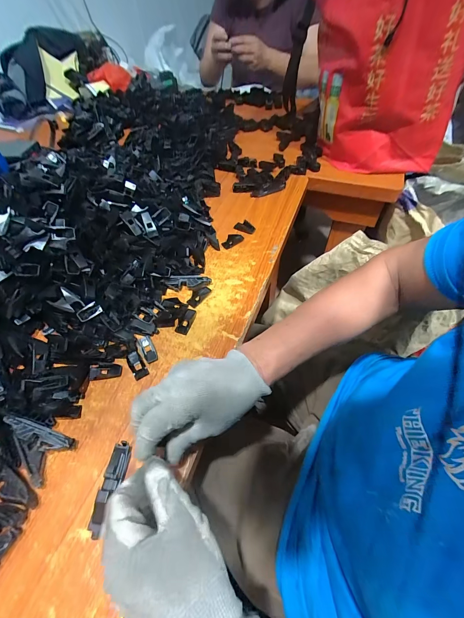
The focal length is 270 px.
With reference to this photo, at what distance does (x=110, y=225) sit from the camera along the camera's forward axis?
416 millimetres

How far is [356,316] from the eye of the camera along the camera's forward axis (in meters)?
0.320

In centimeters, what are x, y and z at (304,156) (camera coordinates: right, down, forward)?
(18.1, -38.1, 68.7)

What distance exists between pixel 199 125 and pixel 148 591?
0.871 meters

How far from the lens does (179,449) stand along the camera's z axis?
26.9 cm

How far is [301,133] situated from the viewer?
2.554ft

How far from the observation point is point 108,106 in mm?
801

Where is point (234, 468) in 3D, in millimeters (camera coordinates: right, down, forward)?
(3, 211, 362)

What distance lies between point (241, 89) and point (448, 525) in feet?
4.426

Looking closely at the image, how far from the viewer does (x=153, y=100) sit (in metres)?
0.841

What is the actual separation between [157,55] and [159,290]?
124.4 cm

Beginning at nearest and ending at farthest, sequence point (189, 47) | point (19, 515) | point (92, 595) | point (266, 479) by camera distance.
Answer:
point (92, 595), point (19, 515), point (266, 479), point (189, 47)

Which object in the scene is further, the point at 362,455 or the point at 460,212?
the point at 460,212

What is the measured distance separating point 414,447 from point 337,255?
0.327 m

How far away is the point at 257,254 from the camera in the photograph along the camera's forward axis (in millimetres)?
487

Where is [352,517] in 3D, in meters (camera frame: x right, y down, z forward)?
(0.113, 0.195, 0.257)

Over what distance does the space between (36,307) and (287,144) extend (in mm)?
744

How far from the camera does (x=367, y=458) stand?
28.2 centimetres

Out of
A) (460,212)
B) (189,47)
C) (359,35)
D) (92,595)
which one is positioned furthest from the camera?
(189,47)

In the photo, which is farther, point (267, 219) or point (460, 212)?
point (460, 212)

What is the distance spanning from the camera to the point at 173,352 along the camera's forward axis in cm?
38.0

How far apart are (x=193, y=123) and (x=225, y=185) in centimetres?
24.6

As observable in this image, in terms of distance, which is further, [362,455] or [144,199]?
[144,199]
